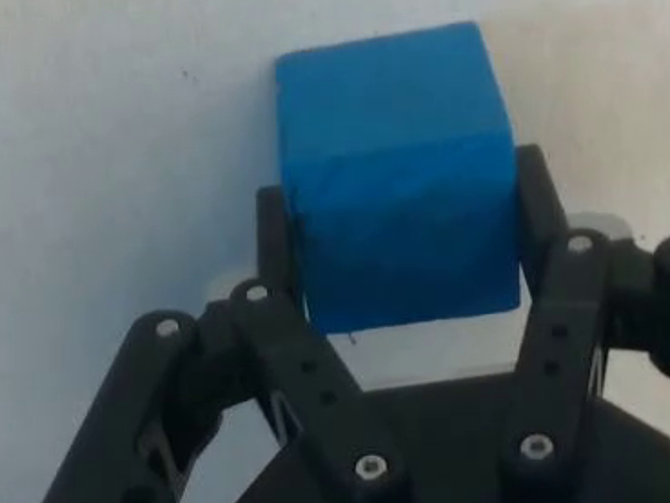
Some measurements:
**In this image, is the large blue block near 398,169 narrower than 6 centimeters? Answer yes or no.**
yes

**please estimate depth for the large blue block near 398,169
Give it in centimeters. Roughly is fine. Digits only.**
23

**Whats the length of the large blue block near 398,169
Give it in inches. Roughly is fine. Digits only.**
3

